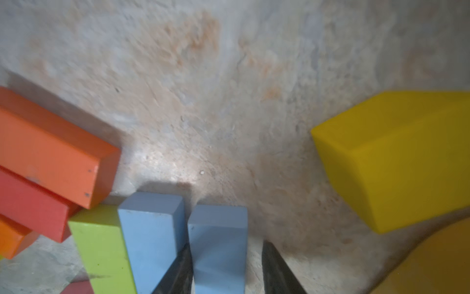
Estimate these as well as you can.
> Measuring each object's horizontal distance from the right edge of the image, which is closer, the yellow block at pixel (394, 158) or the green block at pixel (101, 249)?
The yellow block.
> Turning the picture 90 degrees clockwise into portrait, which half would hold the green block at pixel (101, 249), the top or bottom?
Top.
